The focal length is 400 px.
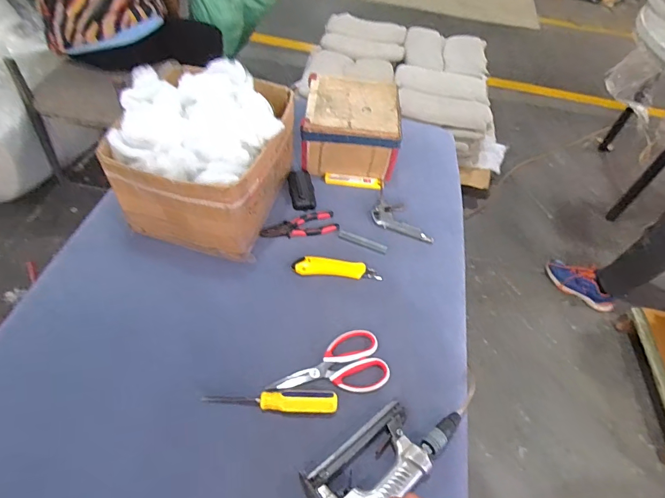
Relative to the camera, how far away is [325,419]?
60.6cm

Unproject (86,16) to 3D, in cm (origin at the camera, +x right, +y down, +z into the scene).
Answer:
(-90.0, -85.3, 145.6)

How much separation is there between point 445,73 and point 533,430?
1.675 metres

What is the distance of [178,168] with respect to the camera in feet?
2.060

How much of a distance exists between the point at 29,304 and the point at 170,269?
21.4cm

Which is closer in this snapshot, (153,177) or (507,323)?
(153,177)

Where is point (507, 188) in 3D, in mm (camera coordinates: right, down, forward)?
(896, -310, 2035)

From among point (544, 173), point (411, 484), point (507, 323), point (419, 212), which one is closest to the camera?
point (411, 484)

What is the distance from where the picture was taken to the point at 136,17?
4.903ft

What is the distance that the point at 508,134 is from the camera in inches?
100.90

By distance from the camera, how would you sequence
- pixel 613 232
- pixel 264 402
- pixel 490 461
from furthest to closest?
pixel 613 232 → pixel 490 461 → pixel 264 402

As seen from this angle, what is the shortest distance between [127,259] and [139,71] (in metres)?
0.337

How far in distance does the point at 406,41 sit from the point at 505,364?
178.0 cm

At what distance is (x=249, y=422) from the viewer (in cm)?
60.4

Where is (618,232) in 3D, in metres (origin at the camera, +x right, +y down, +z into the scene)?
(1.474, -0.084, 2.060)

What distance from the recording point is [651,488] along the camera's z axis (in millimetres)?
1270

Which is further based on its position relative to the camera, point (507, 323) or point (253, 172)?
point (507, 323)

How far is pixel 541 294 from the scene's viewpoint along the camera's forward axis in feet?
5.691

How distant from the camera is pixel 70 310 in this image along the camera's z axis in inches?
24.43

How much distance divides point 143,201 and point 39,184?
1230 mm

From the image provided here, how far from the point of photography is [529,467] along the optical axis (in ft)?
4.163

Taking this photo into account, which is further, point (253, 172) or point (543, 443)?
point (543, 443)

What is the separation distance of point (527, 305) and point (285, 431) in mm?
1404
